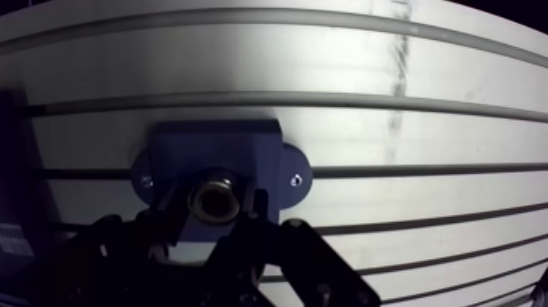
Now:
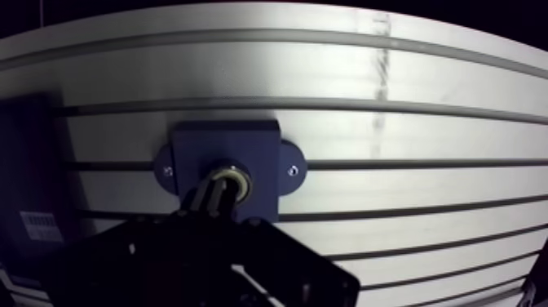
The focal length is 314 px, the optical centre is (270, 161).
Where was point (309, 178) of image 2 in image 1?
[314, 188]
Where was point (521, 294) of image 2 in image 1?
[530, 302]
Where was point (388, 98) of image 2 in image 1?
[407, 94]
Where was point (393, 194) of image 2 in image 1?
[408, 204]
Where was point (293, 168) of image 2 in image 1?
[296, 177]
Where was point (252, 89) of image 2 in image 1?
[245, 82]
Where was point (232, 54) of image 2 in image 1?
[220, 39]
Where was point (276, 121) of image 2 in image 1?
[276, 120]
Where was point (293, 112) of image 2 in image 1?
[296, 110]
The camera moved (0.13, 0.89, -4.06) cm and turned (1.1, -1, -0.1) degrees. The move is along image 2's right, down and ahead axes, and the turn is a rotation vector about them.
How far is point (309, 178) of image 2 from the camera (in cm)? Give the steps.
Same point in image 1: (314, 188)
Lens distortion: small
With the camera's turn undone = (314, 188) rotated by (-1.1, 1, 0.1) degrees = (320, 194)
Parallax in y = 194 - 178 = 16 px
Pixels from centre = 194 - 161 = 33 px
Depth = (focal length * move down - pixels from centre * move ahead) / parallax = (314 * 0.89 - 33 * (-4.06)) / 16 = (279.46 - (-133.98)) / 16 = 413.44 / 16 = 25.8 cm
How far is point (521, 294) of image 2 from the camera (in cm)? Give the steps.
Same point in image 1: (530, 302)
Lens distortion: too large to triangulate
Depth ~ 35.2 cm
